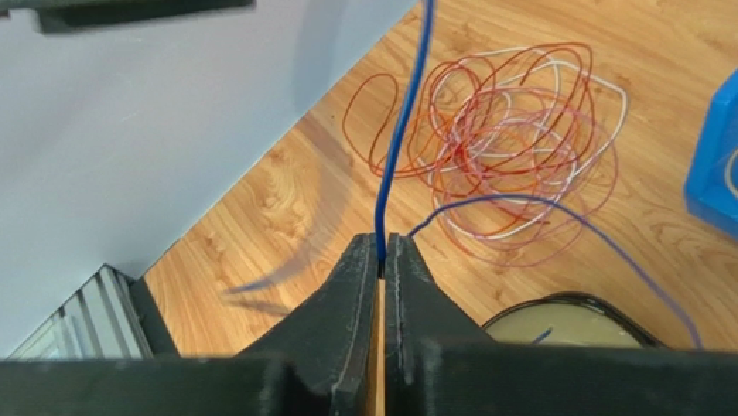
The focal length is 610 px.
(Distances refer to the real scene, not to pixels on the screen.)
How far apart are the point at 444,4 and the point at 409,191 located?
0.249 metres

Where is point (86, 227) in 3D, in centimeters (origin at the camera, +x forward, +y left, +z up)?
(71.0, 32.6, -2.1)

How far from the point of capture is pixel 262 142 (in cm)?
77.2

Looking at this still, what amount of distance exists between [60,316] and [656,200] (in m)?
0.668

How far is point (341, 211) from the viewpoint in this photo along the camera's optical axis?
1.984ft

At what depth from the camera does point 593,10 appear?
57.6cm

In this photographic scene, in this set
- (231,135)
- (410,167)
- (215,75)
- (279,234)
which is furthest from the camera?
(231,135)

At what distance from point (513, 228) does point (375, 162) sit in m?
0.173

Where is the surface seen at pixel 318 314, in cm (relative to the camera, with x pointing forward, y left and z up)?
(9.5, 0.8, -1.6)

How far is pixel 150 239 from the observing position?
2.501 feet

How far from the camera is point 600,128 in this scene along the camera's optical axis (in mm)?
509

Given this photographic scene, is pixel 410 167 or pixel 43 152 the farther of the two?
pixel 43 152

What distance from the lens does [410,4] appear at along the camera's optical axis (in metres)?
0.779

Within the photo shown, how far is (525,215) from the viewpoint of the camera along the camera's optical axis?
50.2 centimetres

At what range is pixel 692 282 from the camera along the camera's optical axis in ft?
1.358

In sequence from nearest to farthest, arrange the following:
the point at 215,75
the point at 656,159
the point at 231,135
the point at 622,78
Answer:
the point at 656,159 < the point at 622,78 < the point at 215,75 < the point at 231,135

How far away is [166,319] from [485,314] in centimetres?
35.4

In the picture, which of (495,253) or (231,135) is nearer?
(495,253)

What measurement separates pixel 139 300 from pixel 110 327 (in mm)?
40

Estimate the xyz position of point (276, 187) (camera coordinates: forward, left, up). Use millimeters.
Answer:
(670, 101, 23)

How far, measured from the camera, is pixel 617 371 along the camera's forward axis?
0.033 meters

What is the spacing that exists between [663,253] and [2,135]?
61.2 cm

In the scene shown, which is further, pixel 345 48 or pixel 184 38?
pixel 345 48
